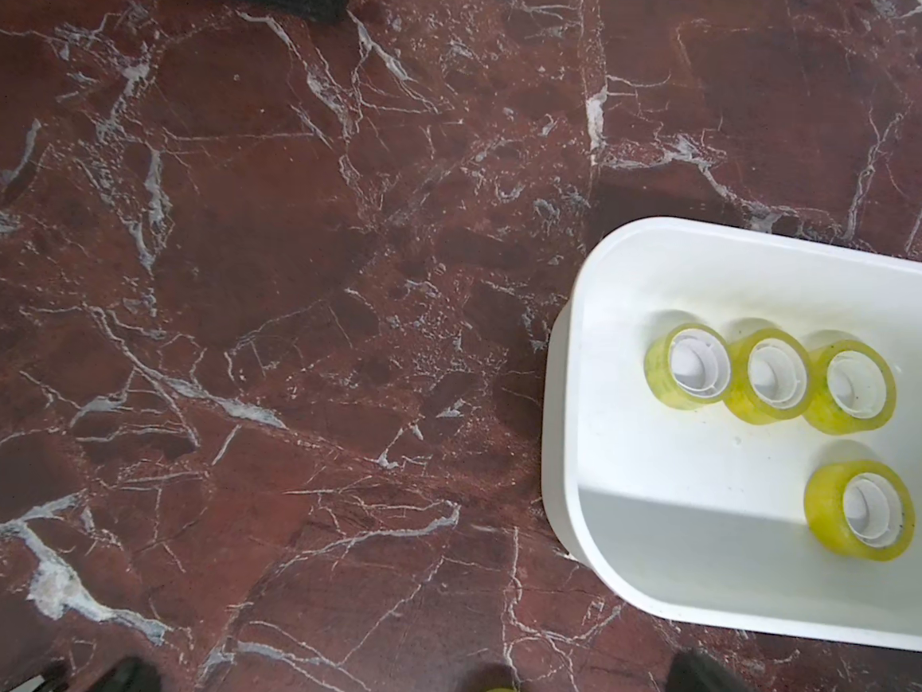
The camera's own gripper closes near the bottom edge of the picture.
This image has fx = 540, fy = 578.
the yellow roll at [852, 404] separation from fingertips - 31.6 centimeters
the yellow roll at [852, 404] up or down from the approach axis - down
